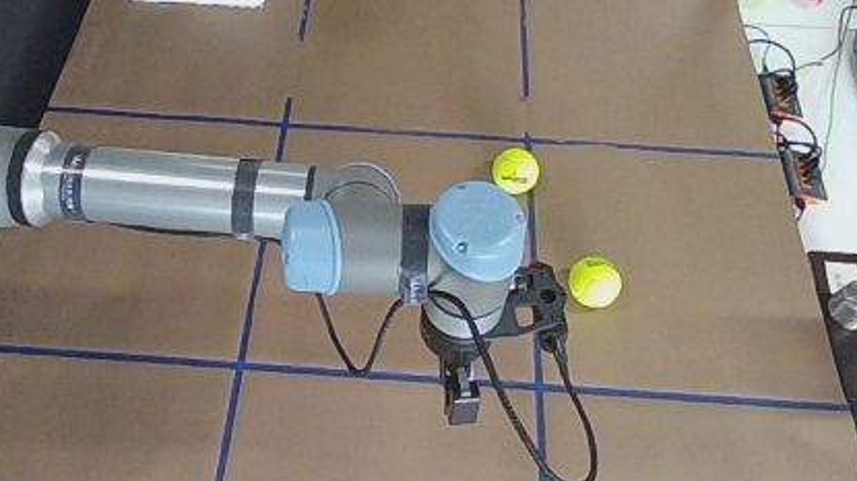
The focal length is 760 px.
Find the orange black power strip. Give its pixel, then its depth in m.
(779, 89), 1.383 m
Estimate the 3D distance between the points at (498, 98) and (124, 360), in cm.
70.8
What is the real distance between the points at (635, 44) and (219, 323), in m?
0.855
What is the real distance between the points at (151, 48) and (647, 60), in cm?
87.4
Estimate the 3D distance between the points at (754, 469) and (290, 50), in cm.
94.1
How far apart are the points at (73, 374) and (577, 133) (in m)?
0.831
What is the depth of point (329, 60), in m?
1.336
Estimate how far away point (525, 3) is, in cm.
141.8
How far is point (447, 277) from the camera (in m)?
0.603
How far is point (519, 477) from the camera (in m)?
0.940
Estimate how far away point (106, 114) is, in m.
1.263
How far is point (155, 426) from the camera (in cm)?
97.9
